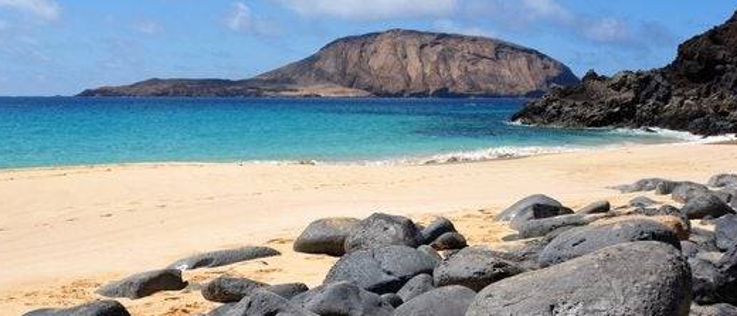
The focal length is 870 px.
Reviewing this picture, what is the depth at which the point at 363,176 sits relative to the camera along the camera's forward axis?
67.5 ft

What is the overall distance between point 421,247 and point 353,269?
96cm

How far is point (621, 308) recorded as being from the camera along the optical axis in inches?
169

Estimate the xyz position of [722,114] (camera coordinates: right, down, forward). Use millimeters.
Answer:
(18403, -2292, 46611)

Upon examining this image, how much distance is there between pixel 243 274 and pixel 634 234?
373 centimetres

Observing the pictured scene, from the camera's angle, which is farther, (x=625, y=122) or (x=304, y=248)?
(x=625, y=122)

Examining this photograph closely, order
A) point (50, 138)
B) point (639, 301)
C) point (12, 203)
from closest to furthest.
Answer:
point (639, 301) → point (12, 203) → point (50, 138)

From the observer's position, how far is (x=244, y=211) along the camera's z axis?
14.2 m

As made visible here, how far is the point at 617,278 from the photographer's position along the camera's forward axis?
443 centimetres

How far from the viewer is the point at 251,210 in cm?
1433

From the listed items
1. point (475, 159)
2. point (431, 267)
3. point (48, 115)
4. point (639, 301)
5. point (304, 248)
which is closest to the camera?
point (639, 301)

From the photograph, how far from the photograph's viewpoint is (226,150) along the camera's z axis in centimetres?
3502

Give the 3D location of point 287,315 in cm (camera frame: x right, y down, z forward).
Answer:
(-48, 93, 516)

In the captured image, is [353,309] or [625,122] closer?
[353,309]

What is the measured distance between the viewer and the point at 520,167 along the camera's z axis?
22554 mm

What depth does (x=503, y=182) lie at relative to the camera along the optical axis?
18.6m

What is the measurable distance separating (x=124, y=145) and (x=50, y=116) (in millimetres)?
39939

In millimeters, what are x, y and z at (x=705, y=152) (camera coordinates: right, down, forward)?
(10206, -173, 27133)

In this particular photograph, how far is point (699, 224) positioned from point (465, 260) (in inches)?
179

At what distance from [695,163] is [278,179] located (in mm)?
10765

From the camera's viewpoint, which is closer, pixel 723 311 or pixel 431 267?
pixel 723 311

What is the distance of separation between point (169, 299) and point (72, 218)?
7205mm

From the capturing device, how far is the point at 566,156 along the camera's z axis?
27081mm
